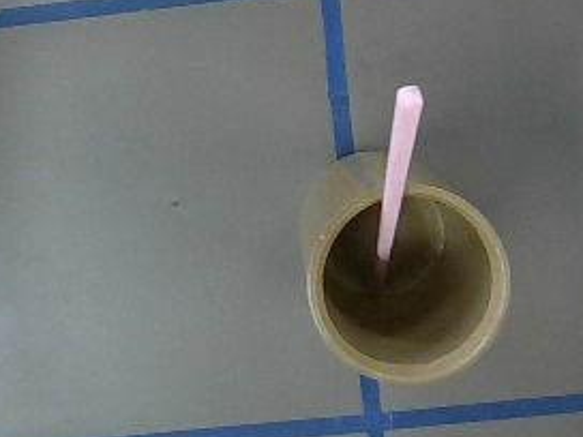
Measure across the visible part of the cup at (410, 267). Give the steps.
Actual size ~ 8.0 cm
Endpoints: (307, 267), (506, 267)
Size in pixels = 506 - 307 = 199 px
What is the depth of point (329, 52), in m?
0.524
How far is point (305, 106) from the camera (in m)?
0.527
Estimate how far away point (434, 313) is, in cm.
46.6
